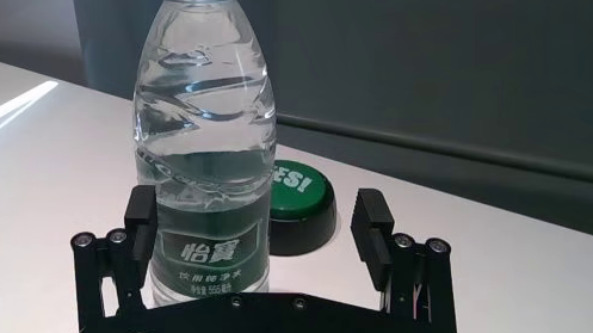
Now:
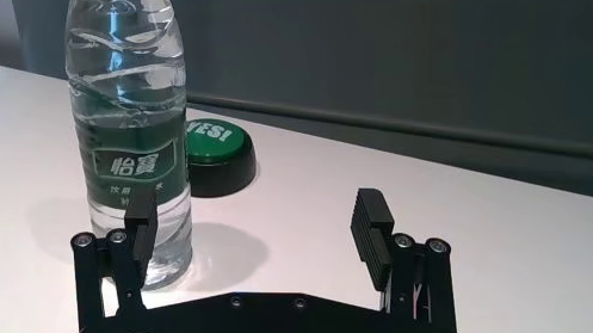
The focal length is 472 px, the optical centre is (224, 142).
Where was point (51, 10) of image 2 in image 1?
[114, 20]
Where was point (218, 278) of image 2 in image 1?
out of view
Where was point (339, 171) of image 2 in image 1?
[433, 227]
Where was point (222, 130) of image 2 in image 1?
[300, 178]
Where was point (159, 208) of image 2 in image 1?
hidden
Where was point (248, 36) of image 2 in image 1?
[317, 46]
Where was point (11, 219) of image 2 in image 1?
[65, 268]
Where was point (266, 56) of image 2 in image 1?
[335, 68]
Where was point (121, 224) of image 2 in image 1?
hidden
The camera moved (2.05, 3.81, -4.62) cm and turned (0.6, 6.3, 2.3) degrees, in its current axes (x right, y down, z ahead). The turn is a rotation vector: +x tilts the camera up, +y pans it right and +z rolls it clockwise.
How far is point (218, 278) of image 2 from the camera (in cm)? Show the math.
In image 1: out of view, so can't triangulate
Depth ≈ 31.4 cm
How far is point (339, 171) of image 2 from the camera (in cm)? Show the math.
In image 1: (433, 227)
Lens distortion: small
With the camera's turn undone = (433, 227) rotated by (-0.6, -6.3, -2.3) degrees = (377, 221)
Shift in y = 221 − 171 = 50 px
Pixels from centre = 221 − 142 = 79 px
Depth = (focal length × move down − pixels from centre × move ahead) / shift = (472 × 3.81 − 79 × (-4.62)) / 50 = (1798.32 − (-364.98)) / 50 = 2163.3 / 50 = 43.3 cm
